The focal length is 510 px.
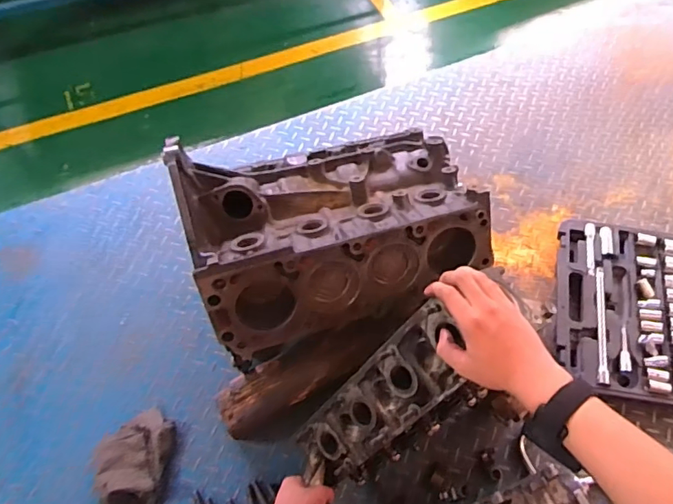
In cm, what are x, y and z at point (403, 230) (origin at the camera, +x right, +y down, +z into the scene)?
(9.9, -3.0, 72.1)

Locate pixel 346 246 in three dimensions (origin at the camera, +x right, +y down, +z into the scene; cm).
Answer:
(1.7, -0.7, 71.0)

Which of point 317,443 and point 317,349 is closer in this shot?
point 317,443

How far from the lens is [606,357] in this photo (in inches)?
35.58

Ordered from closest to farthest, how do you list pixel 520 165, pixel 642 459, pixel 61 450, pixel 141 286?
pixel 642 459, pixel 61 450, pixel 141 286, pixel 520 165

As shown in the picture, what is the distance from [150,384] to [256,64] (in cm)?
215.8

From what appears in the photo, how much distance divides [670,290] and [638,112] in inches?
22.23

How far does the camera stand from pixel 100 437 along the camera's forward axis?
3.047ft

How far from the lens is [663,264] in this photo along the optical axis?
99.5 centimetres

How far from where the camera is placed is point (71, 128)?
95.19 inches

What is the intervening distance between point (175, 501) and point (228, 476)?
92mm

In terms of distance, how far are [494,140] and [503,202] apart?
20.6 cm

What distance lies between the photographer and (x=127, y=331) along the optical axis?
3.464ft

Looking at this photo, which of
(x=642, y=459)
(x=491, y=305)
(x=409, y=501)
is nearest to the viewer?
(x=642, y=459)

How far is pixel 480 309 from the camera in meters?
0.506

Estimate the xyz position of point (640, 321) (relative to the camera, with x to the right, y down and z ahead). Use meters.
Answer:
(0.602, 0.135, 0.935)

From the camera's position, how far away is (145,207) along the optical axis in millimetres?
1237

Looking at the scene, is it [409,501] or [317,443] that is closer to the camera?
[317,443]

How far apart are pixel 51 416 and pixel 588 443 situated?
901mm

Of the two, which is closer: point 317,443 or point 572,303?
point 317,443

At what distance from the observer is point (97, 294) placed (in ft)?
3.624

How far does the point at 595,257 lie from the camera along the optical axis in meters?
1.014

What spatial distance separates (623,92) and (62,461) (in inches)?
60.40
